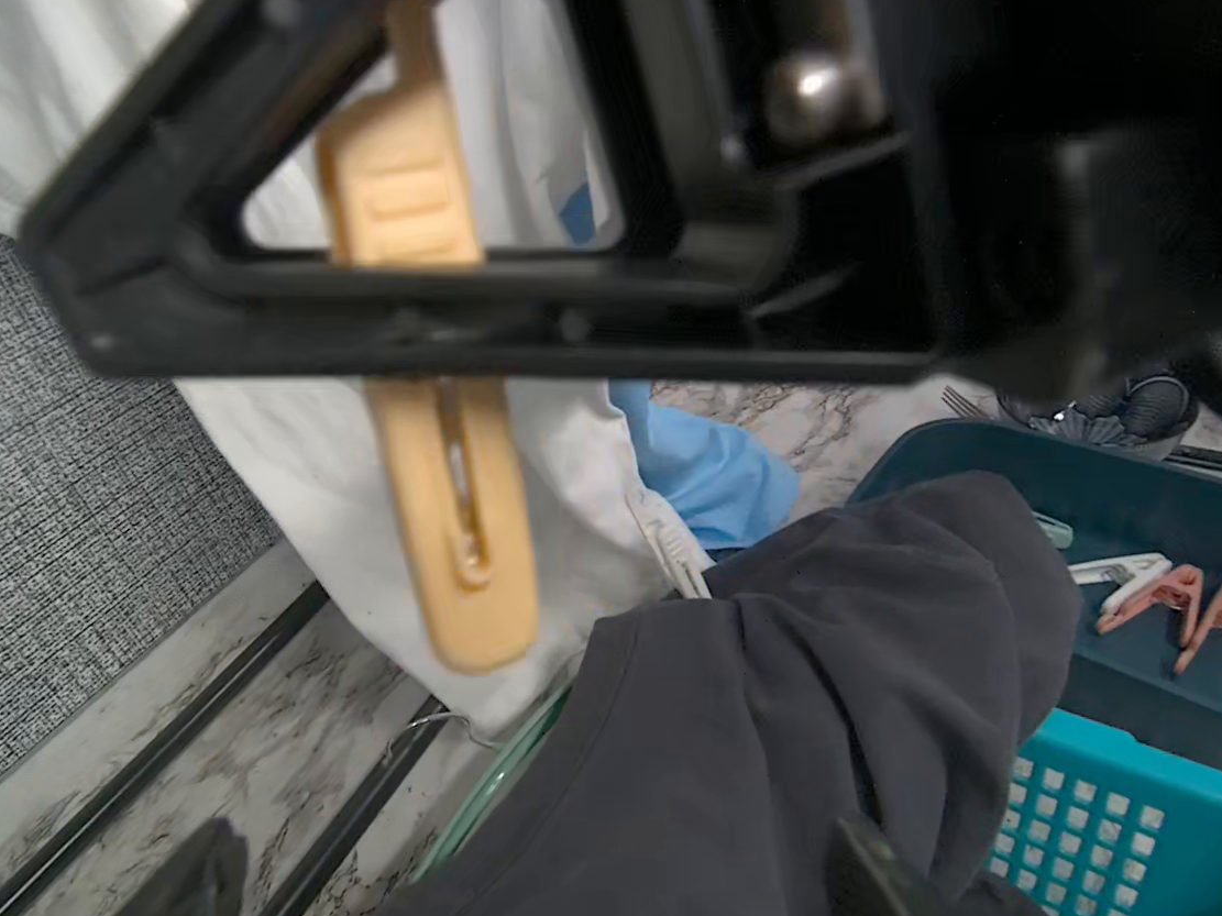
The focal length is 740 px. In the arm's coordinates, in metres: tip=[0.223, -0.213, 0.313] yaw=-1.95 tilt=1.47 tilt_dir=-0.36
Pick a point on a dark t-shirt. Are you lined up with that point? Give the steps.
Dark t-shirt: at (748, 790)
Going straight down, the gripper lands at: (514, 851)
Error right in the image ≈ 0.056 m
Error up in the image ≈ 0.120 m
Image right, in the arm's axes = (cos(yaw), sin(yaw)) = (cos(-1.95), sin(-1.95)) = (-0.370, -0.929)
Image up, in the arm's axes = (-sin(yaw), cos(yaw)) = (0.929, -0.370)
Move = error right × image right + error up × image up = 0.056 × (-0.370, -0.929) + 0.120 × (0.929, -0.370) = (0.091, -0.096) m
New position = tip + move = (0.223, -0.213) + (0.091, -0.096) = (0.314, -0.309) m
Length of the move = √(0.091² + (-0.096)²) = 0.132 m
Lined up (within 0.02 m)? 0.132 ≥ 0.02, so no
